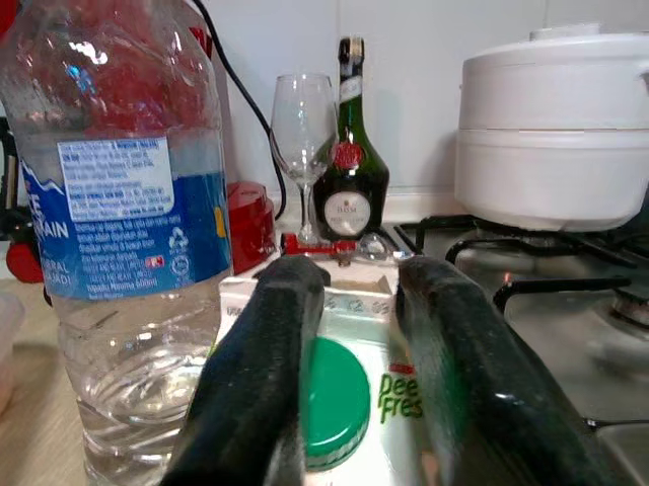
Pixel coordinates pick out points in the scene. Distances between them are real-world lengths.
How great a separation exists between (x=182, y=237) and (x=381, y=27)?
0.51m

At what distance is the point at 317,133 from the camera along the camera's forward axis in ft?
1.50

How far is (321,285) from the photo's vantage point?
10.5cm

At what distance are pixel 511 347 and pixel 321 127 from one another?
1.385 ft

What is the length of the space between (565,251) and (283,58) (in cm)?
40.4

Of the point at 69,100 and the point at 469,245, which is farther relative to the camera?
the point at 469,245

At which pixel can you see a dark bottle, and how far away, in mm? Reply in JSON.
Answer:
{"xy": [350, 166], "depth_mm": 473}

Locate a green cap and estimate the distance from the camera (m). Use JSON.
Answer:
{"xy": [335, 409], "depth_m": 0.090}

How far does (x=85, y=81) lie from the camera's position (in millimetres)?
108

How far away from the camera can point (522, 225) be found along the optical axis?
0.39 meters

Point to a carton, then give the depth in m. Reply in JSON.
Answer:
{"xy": [395, 394], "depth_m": 0.099}

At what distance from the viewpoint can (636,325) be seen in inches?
10.65

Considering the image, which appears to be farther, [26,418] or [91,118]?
[26,418]

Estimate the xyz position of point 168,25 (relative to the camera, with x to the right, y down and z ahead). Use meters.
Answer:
(-0.047, -0.065, 0.124)

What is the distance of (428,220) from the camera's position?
1.602ft

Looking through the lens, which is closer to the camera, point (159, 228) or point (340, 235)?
point (159, 228)

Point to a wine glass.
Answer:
(302, 132)

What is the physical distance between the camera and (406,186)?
1.905 feet

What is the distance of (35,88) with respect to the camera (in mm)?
108

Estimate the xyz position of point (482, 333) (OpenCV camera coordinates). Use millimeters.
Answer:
(24, 15, 63)
